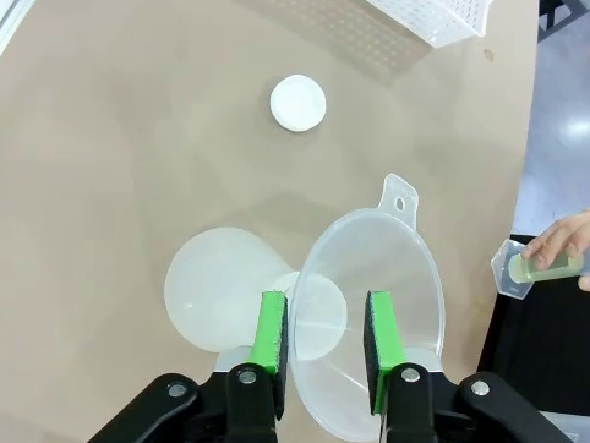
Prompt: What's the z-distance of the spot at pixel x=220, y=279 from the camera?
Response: I'd say 37.0 cm.

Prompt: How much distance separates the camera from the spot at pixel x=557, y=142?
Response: It's about 199.4 cm away.

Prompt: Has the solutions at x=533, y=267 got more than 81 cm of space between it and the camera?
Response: No

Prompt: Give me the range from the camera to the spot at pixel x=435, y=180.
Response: I'd estimate 47.5 cm.

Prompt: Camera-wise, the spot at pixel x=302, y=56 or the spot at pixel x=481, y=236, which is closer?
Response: the spot at pixel x=302, y=56

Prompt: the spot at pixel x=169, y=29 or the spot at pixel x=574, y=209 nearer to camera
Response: The spot at pixel x=169, y=29 is nearer the lens.

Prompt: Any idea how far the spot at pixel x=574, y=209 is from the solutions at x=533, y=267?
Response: Roughly 204.6 cm in a straight line.

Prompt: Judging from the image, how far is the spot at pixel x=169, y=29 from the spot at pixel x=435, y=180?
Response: Best guess: 32.0 cm.

